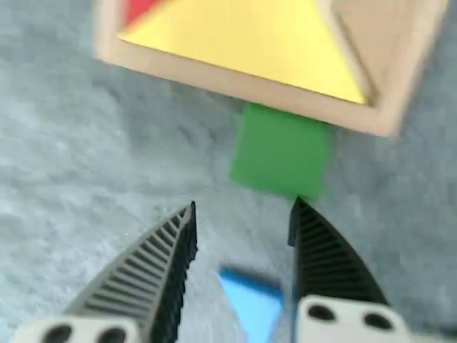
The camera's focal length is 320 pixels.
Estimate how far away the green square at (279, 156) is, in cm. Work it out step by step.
Real span: about 3.2 cm
Edge pixels: (270, 192), (291, 114)
Apparent span = sqrt((291 - 270)^2 + (192 - 114)^2) = 81 px
Depth = focal length * real span / apparent span = 320 * 3.2 / 81 = 12.6 cm
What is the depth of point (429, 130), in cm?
12.9
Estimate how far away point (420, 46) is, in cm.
11.3
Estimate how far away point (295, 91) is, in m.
0.121
